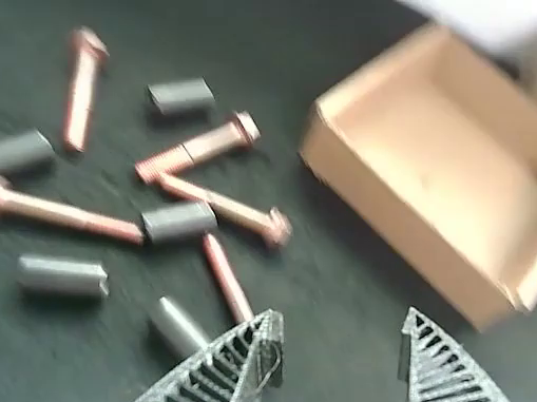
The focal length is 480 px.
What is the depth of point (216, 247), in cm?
25.2
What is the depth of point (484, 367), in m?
0.276
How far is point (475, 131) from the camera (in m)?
0.367
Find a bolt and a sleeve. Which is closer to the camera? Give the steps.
Bolt: pixel (226, 278), depth ≈ 24.4 cm
Sleeve: pixel (176, 324), depth ≈ 22.1 cm
Depths: 22.1 < 24.4
Closer to the camera: sleeve
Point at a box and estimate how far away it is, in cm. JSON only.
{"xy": [461, 179], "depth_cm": 34.3}
